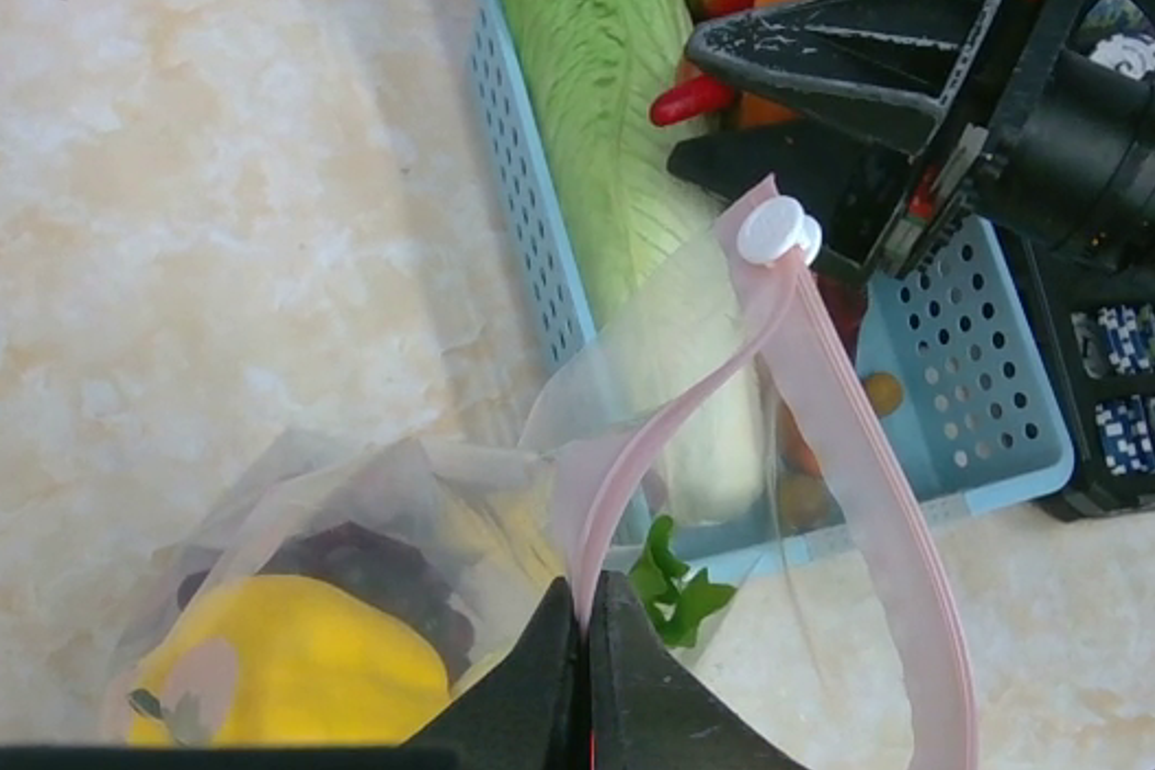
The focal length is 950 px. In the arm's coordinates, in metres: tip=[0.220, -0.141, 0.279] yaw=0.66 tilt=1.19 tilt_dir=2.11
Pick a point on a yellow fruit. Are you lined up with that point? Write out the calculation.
Yellow fruit: at (301, 670)
Where the gripper would land if lowered vertically: (412, 700)
Gap right in the image ≈ -0.043 m
Gap up in the image ≈ 0.000 m
Image right, in the arm's axes = (cos(yaw), sin(yaw)) = (cos(0.66), sin(0.66)) = (0.790, 0.613)
Image up, in the arm's axes = (-sin(yaw), cos(yaw)) = (-0.613, 0.790)
Move = gap right * image right + gap up * image up = -0.043 * (0.790, 0.613) + 0.000 * (-0.613, 0.790) = (-0.034, -0.026) m
Goal = tip + move = (0.220, -0.141) + (-0.034, -0.026) = (0.186, -0.167) m
Length of the move = sqrt((-0.034)^2 + (-0.026)^2) = 0.043 m
Lined up (within 0.02 m)? 0.043 >= 0.02, so no
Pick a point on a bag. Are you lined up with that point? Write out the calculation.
Bag: at (367, 569)
Where the gripper would land if lowered vertically: (412, 700)
Gap right in the image ≈ -0.026 m
Gap up in the image ≈ 0.039 m
Image right, in the arm's axes = (cos(yaw), sin(yaw)) = (cos(0.66), sin(0.66)) = (0.790, 0.613)
Image up, in the arm's axes = (-sin(yaw), cos(yaw)) = (-0.613, 0.790)
Move = gap right * image right + gap up * image up = -0.026 * (0.790, 0.613) + 0.039 * (-0.613, 0.790) = (-0.044, 0.015) m
Goal = tip + move = (0.220, -0.141) + (-0.044, 0.015) = (0.176, -0.126) m
Length of the move = sqrt((-0.044)^2 + 0.015^2) = 0.046 m
Lined up (within 0.02 m)? 0.046 >= 0.02, so no
